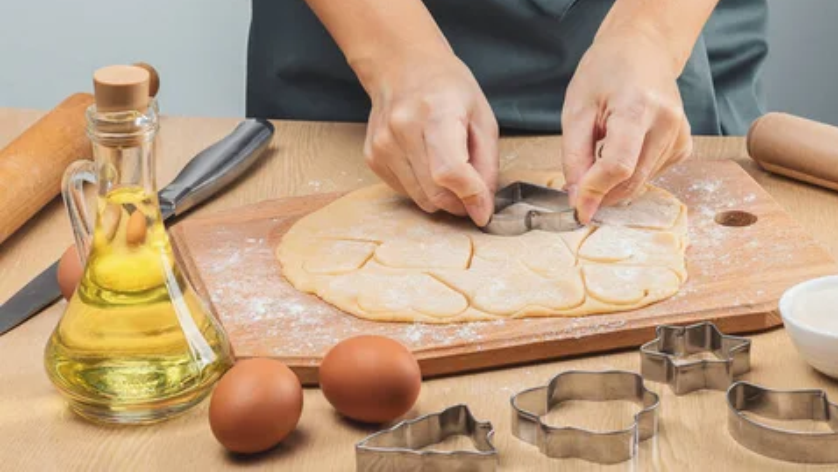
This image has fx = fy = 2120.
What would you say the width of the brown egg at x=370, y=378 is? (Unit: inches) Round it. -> About 2 in across.
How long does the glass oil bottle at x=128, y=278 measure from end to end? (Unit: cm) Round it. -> I'd say 19 cm.
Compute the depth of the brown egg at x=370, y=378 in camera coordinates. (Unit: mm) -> The camera is 1153 mm from the brown egg at x=370, y=378.
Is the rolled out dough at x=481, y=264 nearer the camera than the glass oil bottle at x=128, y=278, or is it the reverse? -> Should be the glass oil bottle.
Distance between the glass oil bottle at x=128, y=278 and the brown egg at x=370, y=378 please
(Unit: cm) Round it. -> I get 14 cm.
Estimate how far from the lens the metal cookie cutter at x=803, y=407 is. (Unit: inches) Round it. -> I'd estimate 46 in.
